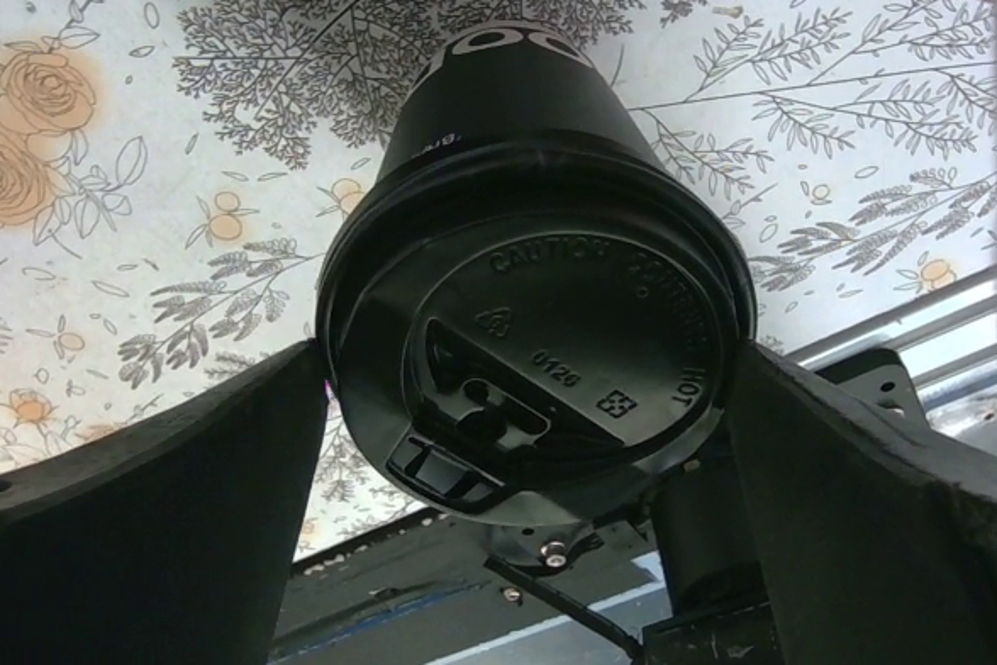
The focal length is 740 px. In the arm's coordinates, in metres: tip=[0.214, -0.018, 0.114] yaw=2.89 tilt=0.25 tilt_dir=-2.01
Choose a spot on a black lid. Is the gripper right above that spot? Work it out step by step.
Black lid: pixel (538, 299)
Spot straight below the gripper: (523, 356)
Offset right in the image ~ 0.003 m
Offset up in the image ~ 0.021 m
Image right, in the arm's axes = (cos(yaw), sin(yaw)) = (cos(2.89), sin(2.89)) = (-0.969, 0.249)
Image up, in the arm's axes = (-sin(yaw), cos(yaw)) = (-0.249, -0.969)
Move = offset right * image right + offset up * image up = 0.003 * (-0.969, 0.249) + 0.021 * (-0.249, -0.969) = (-0.008, -0.020) m
Target = tip + move = (0.214, -0.018) + (-0.008, -0.020) = (0.206, -0.038) m
Distance to move = sqrt((-0.008)**2 + (-0.020)**2) = 0.022 m
Lined up (within 0.02 m)? 0.022 >= 0.02, so no
